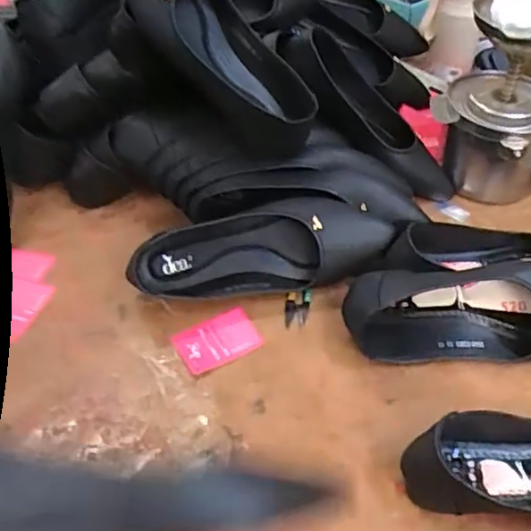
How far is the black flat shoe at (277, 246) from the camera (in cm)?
62.4
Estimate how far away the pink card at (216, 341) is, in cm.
58.9
